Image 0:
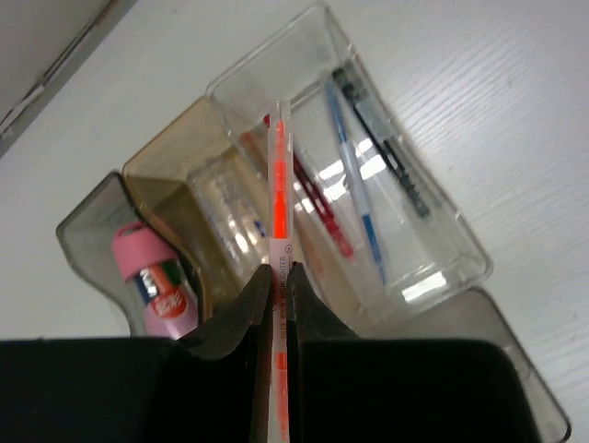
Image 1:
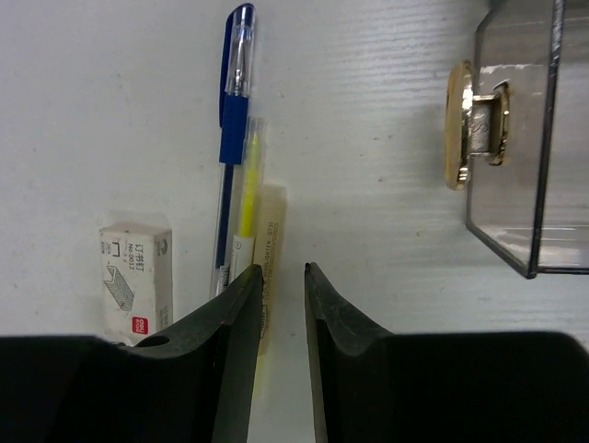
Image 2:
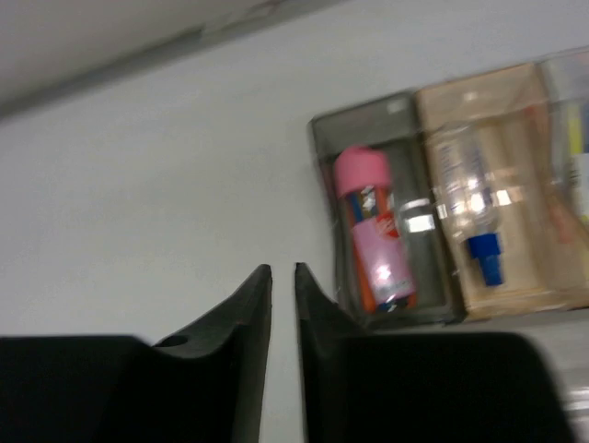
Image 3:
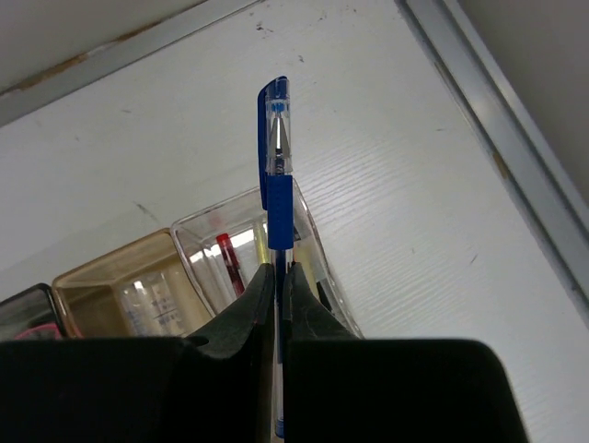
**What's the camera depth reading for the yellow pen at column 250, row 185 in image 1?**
Roughly 0.166 metres.

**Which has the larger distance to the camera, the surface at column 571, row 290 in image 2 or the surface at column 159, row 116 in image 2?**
The surface at column 159, row 116 in image 2, I'd say.

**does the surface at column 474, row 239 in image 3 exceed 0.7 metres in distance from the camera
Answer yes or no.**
no

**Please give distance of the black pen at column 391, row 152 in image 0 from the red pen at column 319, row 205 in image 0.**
Approximately 0.059 metres.

